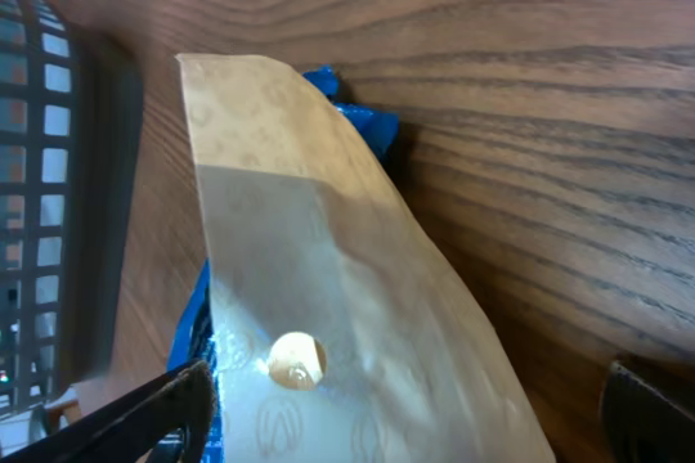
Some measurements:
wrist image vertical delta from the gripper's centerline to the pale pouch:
33 mm up
